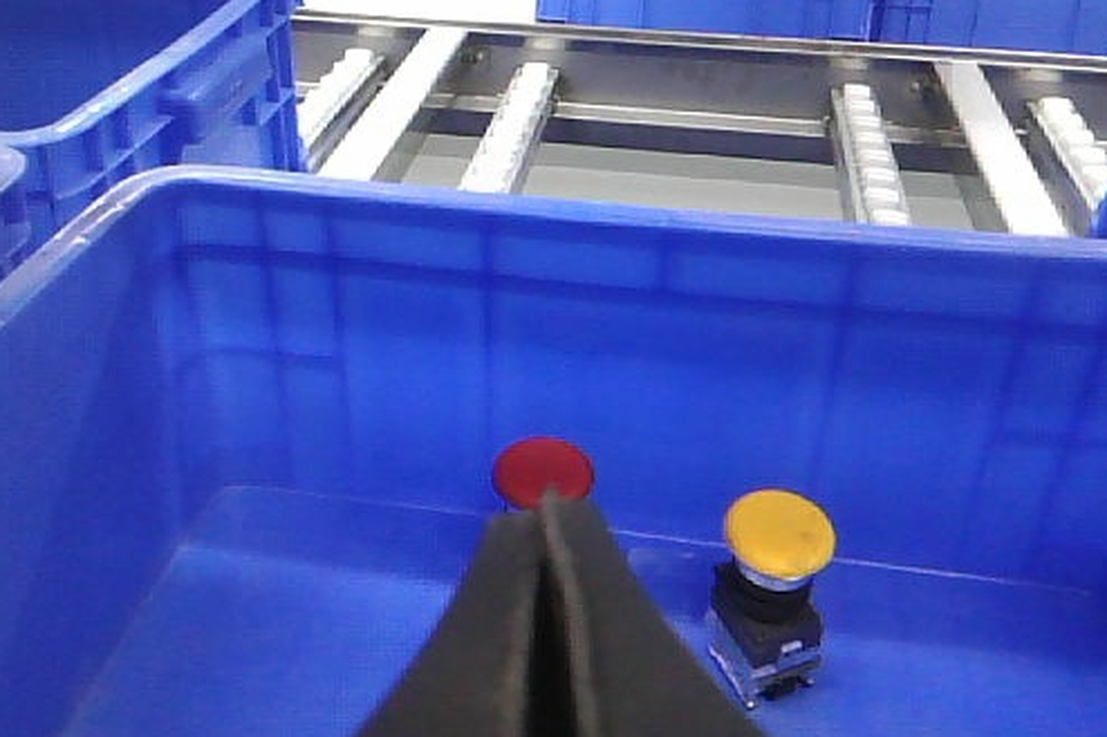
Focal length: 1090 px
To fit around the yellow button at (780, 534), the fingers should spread 3.7 centimetres.
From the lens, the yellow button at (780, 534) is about 38.0 centimetres away.
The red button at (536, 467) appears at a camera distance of 40.9 centimetres.
